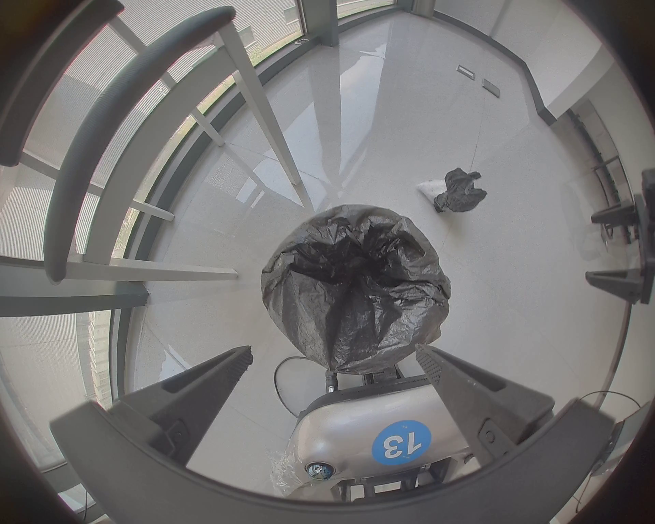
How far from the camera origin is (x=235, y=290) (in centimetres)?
48.0

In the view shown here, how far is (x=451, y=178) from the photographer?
1.101ft

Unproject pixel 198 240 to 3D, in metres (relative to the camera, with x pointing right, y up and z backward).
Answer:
(-0.422, 0.074, -0.498)

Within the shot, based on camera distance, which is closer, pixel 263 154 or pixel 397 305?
pixel 397 305

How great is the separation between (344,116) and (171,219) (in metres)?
0.72

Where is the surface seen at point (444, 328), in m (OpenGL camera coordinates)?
(0.336, -0.187, -0.433)

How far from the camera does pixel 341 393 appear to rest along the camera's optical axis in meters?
0.27

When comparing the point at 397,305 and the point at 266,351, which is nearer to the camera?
the point at 397,305

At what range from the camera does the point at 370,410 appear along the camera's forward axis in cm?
21.8

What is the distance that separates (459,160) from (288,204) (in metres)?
0.59

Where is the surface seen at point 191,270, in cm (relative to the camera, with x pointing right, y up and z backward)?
(-27.4, -1.4, -30.2)

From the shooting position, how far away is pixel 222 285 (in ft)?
1.59

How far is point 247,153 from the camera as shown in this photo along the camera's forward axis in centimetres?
51.0

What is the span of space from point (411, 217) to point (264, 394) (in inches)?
27.29

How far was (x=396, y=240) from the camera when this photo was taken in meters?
0.23

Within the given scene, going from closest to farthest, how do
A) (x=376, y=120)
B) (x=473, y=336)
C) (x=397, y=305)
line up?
(x=397, y=305) → (x=473, y=336) → (x=376, y=120)

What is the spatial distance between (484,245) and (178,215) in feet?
3.42

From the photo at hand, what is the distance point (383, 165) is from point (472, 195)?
27.2cm

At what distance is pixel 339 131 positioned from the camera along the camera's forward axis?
0.49 metres

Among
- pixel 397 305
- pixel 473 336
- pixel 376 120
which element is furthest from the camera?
pixel 376 120

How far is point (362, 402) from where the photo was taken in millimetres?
233

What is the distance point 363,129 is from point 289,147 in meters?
0.25
